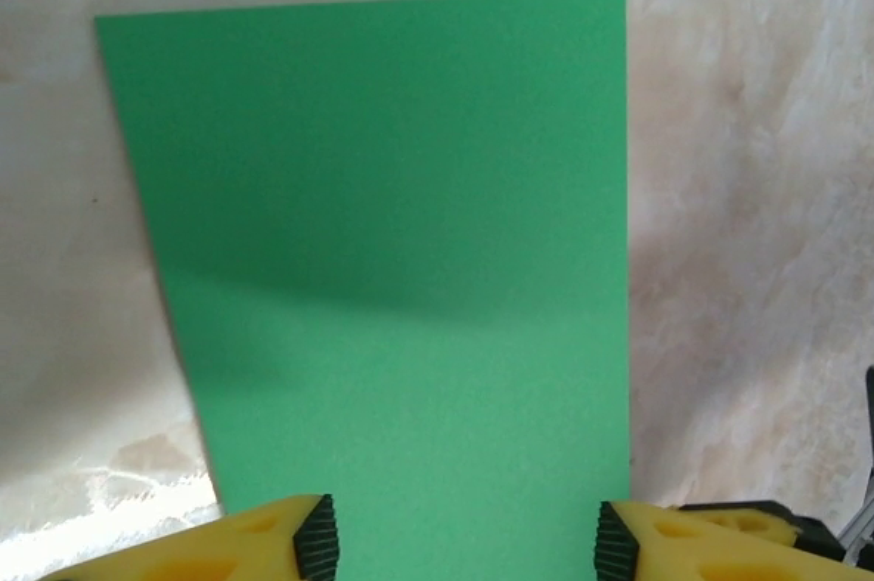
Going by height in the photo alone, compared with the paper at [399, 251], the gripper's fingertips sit lower.
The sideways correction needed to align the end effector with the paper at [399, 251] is 14 millimeters left.
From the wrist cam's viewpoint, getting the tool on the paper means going up.
